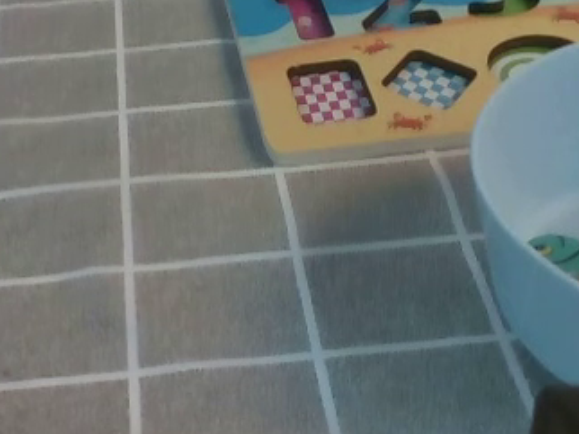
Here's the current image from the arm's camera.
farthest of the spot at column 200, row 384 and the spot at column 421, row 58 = The spot at column 421, row 58.
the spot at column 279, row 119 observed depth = 35.3 cm.
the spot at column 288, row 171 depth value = 33.7 cm.
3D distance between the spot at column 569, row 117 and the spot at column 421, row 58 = 8.0 cm.
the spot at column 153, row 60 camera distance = 39.2 cm.
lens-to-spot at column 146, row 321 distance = 29.1 cm.
